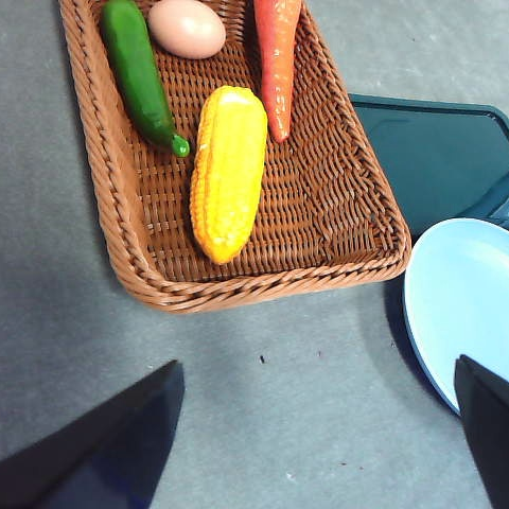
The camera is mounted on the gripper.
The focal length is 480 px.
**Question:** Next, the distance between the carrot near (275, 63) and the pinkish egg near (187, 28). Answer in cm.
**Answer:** 7.0 centimeters

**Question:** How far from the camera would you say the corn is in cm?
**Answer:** 30.8 centimeters

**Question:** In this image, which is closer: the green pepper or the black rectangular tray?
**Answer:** the green pepper

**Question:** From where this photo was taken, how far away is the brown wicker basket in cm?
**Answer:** 24.3 centimeters

